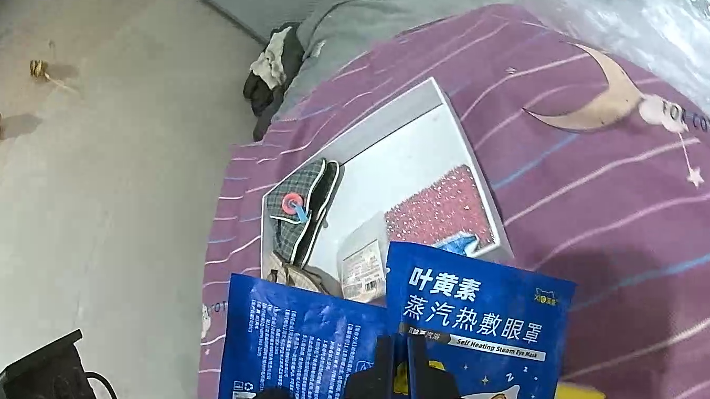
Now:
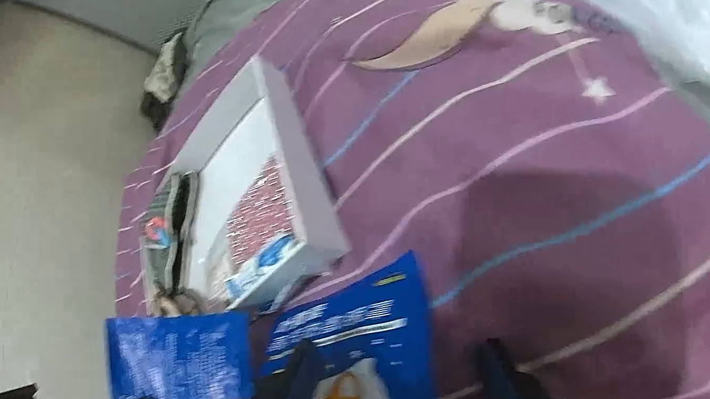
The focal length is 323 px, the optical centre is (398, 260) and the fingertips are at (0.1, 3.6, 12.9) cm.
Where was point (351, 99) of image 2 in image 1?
[524, 141]
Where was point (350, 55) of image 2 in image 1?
[530, 106]
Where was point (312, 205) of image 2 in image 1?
[496, 216]
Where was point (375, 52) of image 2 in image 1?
[551, 111]
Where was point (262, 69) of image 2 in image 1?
[441, 90]
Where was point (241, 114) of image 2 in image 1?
[403, 122]
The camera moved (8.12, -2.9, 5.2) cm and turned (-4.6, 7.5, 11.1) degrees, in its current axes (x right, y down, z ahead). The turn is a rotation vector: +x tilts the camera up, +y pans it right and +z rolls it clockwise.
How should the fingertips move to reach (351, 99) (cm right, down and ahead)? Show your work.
Match in image 1: (524, 141)
Lens distortion: too large to triangulate
Depth by eye ~ 18.8 cm
Right of the camera ~ -3.0 cm
Down from the camera ~ -10.4 cm
From the fingertips = (right, down, depth) - fingertips = (-3.0, -10.4, 18.8) - (0.1, 3.6, 12.9) = (-3.1, -14.0, 5.9) cm
Between the fingers? no
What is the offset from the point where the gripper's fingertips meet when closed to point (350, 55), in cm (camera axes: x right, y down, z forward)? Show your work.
Match in image 1: (530, 106)
Lens distortion: too large to triangulate
Depth by eye ~ 18.0 cm
Right of the camera ~ -3.1 cm
Down from the camera ~ -13.5 cm
From the fingertips = (right, down, depth) - fingertips = (-3.1, -13.5, 18.0) - (0.1, 3.6, 12.9) = (-3.2, -17.1, 5.1) cm
Between the fingers? no
